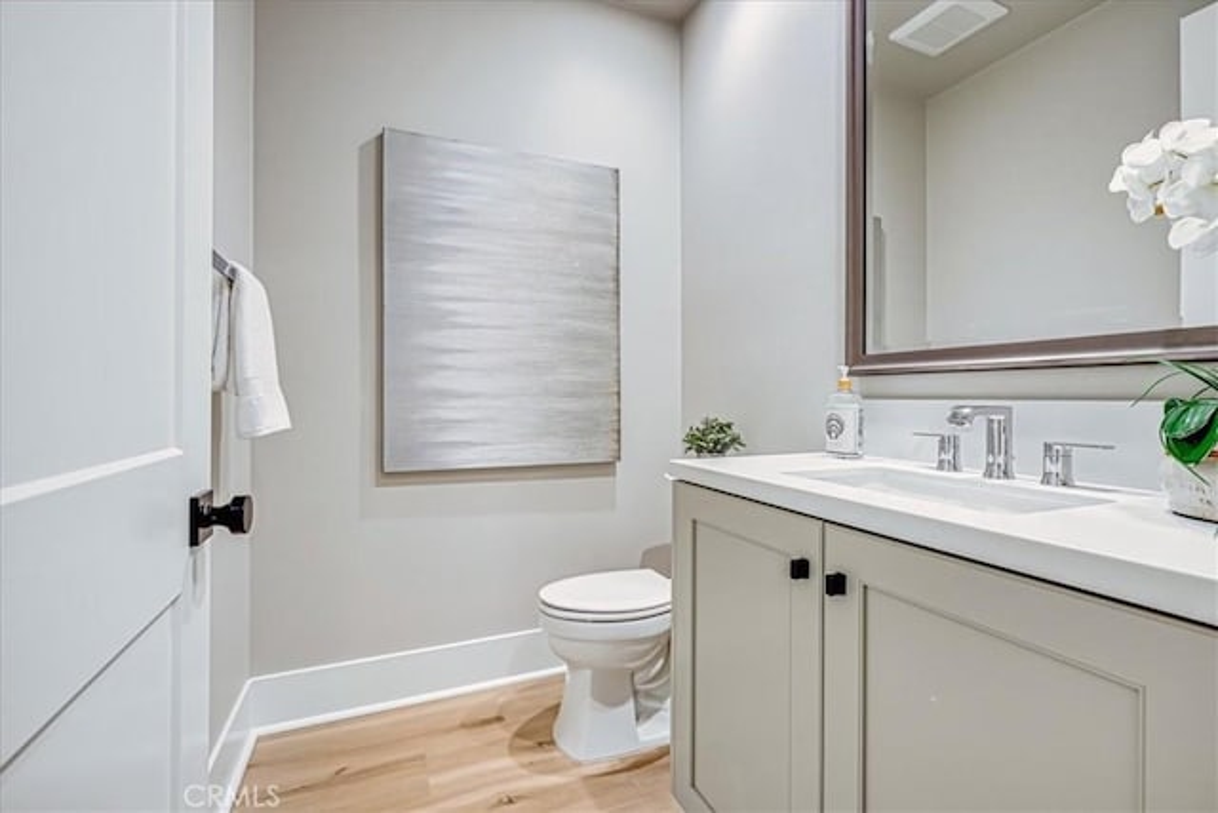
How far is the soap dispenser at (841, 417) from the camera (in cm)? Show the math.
Endpoints: (843, 365), (843, 456)
Actual size ≈ 23.2 cm
Size in pixels = 456 − 365 = 91 px
Focal length ≈ 600 px
Distance from the camera = focal length × actual size ÷ size in pixels = 600 × 23.2 ÷ 91 = 153.0 cm
